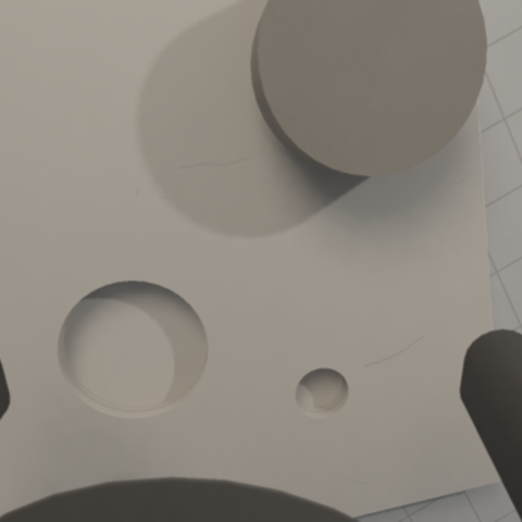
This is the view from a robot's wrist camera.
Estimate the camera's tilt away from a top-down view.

14 deg

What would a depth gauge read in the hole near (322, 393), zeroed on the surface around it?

0.7 centimeters

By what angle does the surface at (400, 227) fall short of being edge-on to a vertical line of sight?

90 deg

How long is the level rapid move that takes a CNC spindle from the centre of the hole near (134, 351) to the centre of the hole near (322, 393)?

5.7 centimeters

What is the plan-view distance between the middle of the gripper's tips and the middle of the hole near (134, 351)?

2.9 centimeters

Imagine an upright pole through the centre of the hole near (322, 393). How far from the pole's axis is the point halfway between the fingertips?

4.1 centimeters

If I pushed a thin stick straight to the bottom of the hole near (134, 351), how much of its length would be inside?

0.7 centimeters

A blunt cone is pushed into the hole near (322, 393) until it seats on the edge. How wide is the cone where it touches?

1.7 centimeters

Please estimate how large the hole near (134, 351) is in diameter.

4.1 centimeters

